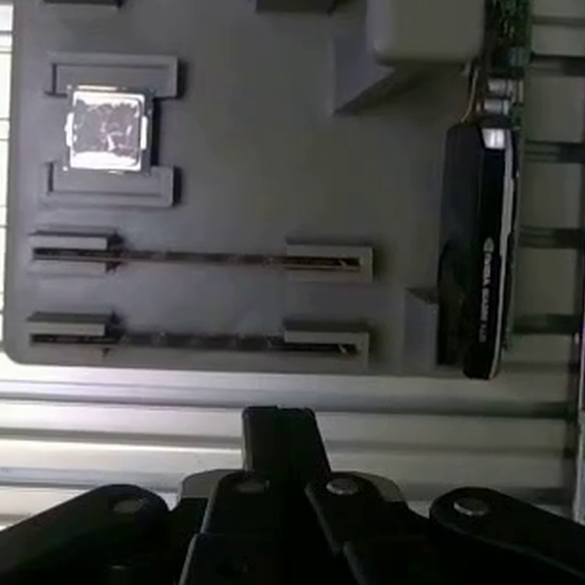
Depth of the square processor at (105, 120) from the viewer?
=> 31.8cm
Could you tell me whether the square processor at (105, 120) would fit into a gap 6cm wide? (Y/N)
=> Y
